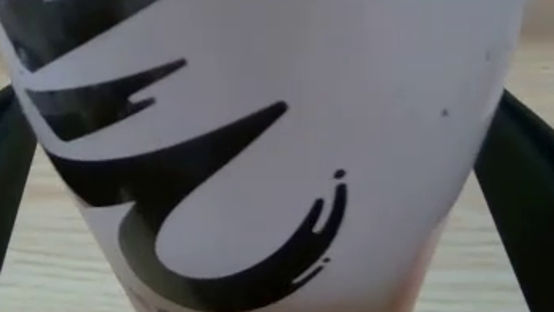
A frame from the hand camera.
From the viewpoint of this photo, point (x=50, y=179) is 9.9 in away.
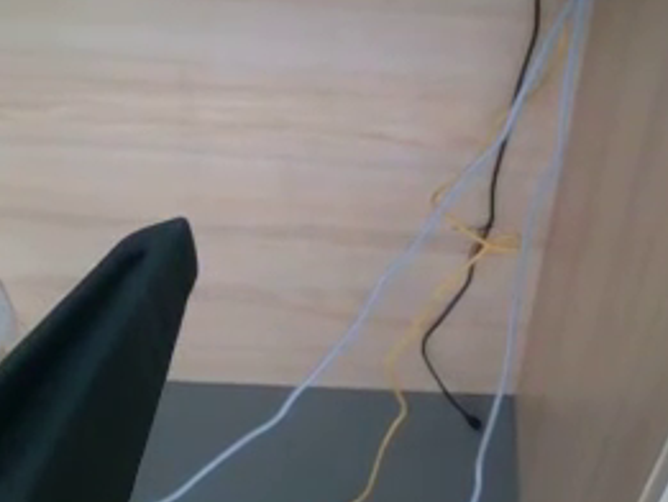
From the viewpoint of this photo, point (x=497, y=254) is 40.3 in away.
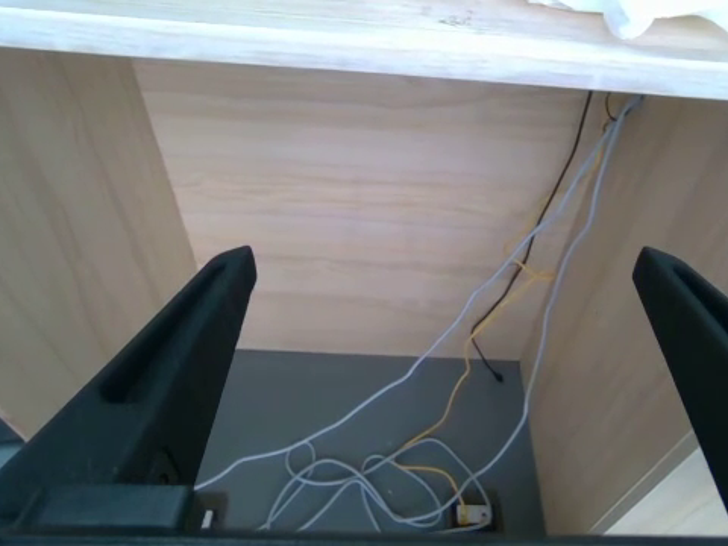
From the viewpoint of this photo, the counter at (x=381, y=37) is 9.3 in away.
